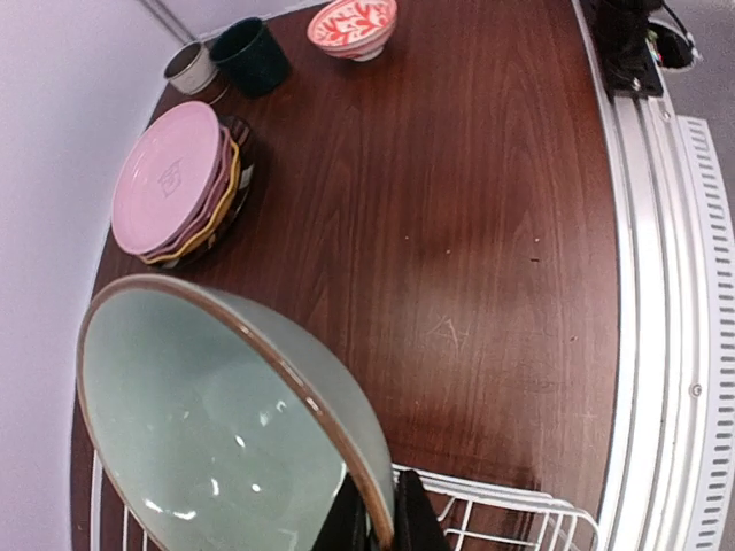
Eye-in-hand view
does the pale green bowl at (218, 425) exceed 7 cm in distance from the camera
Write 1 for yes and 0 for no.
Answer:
1
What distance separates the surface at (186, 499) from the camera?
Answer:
It's 12.5 cm away.
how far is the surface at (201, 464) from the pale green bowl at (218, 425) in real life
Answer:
Around 1.9 cm, point to point.
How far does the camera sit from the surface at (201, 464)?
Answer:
13.1 cm or so.
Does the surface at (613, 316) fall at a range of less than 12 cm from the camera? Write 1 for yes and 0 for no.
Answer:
0
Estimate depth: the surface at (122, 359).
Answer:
I'd say 11.3 cm.
